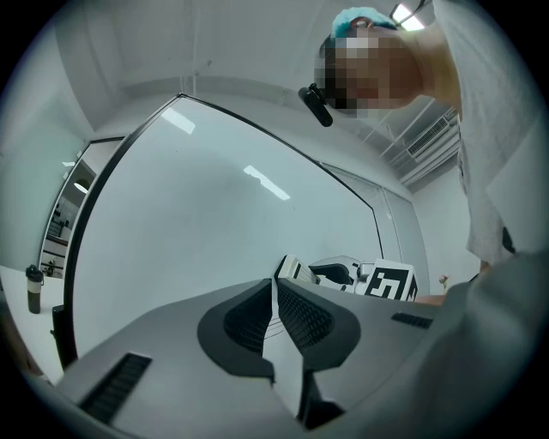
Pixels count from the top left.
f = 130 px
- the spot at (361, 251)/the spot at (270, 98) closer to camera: spot at (361, 251)
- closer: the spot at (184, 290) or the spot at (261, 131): spot at (184, 290)
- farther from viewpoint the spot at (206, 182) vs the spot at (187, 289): spot at (206, 182)
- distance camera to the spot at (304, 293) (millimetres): 80
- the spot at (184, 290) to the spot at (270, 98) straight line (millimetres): 2309
